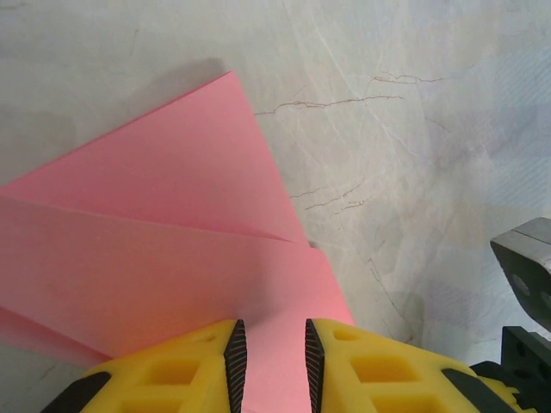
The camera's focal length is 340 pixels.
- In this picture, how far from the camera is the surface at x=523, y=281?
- 5.4 inches
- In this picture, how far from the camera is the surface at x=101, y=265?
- 2.8 inches
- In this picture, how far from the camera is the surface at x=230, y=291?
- 3.6 inches
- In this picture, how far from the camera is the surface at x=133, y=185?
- 2.9 inches
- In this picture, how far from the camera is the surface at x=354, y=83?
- 4.5 inches
